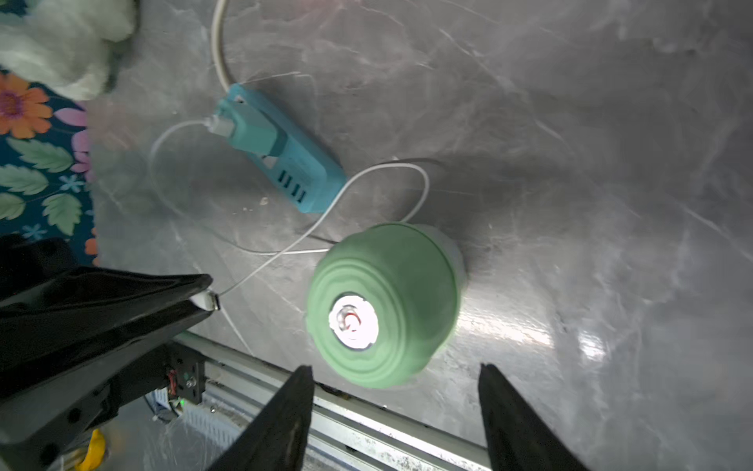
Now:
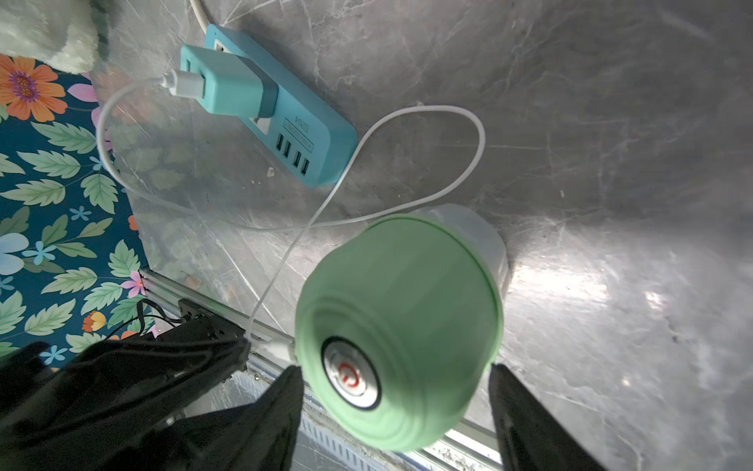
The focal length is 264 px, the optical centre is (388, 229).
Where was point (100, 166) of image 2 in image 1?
[69, 186]
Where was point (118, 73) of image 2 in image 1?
[119, 105]
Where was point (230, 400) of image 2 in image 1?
[172, 446]
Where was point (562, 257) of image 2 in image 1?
[492, 272]
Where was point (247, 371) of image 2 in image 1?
[202, 402]
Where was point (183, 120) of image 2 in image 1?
[182, 151]
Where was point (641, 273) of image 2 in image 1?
[540, 281]
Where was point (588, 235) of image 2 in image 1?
[507, 255]
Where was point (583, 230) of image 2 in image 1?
[504, 251]
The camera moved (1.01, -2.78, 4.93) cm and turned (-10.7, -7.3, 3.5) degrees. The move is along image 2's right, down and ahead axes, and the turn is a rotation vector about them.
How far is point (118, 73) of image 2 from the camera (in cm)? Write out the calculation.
Match in image 1: (119, 105)
Lens distortion: small, but non-square pixels can throw off triangulation
Estimated depth ≈ 41.1 cm
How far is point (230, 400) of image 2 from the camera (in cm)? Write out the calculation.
Match in image 1: (172, 446)
Lens distortion: small, but non-square pixels can throw off triangulation
Estimated depth ≈ 49.3 cm
